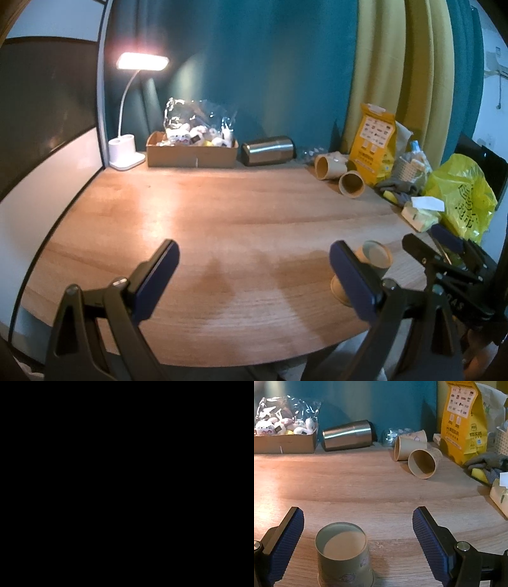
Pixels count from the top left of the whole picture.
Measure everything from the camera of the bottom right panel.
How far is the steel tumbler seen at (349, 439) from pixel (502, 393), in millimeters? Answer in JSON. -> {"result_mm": 505}
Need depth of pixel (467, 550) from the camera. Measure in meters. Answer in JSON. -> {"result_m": 0.076}
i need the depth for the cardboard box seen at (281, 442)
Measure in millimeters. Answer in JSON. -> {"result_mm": 506}
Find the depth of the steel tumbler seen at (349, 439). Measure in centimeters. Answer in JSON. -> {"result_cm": 55.2}
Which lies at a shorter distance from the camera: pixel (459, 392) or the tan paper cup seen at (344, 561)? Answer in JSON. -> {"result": "tan paper cup seen at (344, 561)"}
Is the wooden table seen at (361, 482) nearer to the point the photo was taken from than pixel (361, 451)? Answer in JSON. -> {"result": true}
